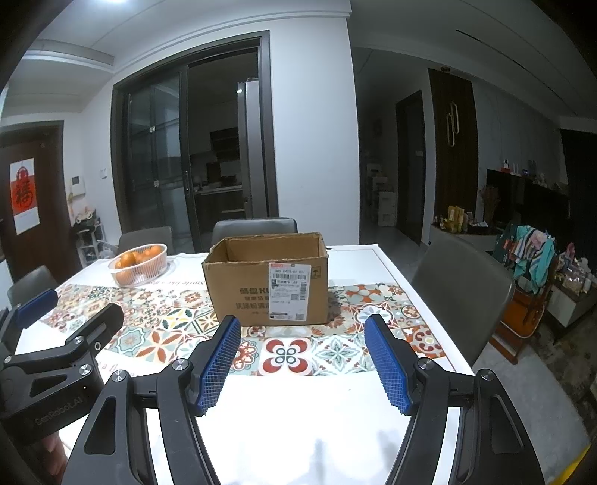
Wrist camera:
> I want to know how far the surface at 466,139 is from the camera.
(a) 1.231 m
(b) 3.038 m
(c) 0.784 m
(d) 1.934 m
(d) 1.934 m
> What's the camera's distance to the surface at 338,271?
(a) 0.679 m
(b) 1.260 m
(a) 0.679 m
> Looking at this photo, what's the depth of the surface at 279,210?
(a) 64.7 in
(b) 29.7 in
(a) 64.7 in
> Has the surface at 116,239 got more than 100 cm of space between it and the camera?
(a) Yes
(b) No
(a) Yes
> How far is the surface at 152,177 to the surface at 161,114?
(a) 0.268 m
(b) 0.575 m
(b) 0.575 m
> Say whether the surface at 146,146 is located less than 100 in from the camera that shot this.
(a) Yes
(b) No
(a) Yes
